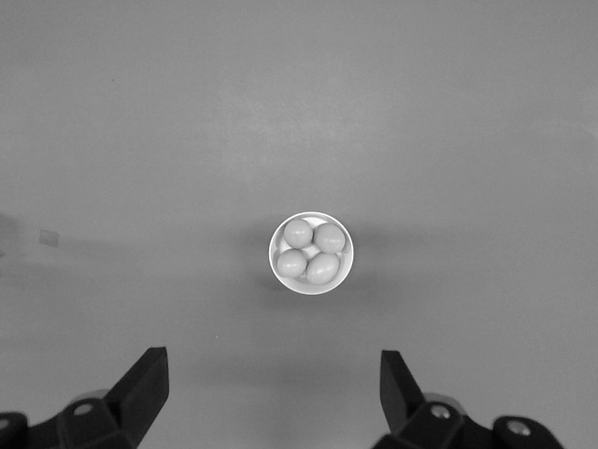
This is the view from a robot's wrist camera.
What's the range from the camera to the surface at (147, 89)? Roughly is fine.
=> roughly 525 millimeters
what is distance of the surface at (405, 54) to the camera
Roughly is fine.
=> roughly 515 millimeters
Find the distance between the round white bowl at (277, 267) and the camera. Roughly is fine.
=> roughly 516 millimeters
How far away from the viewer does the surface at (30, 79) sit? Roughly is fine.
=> roughly 525 millimeters
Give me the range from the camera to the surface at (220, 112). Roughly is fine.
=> roughly 529 millimeters
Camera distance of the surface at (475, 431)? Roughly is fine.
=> roughly 102 millimeters
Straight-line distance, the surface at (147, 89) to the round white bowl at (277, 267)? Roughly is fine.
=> roughly 323 millimeters
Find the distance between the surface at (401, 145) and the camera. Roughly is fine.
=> roughly 534 millimeters
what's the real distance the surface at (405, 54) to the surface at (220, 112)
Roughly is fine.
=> roughly 281 millimeters
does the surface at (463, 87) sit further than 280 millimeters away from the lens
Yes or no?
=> yes
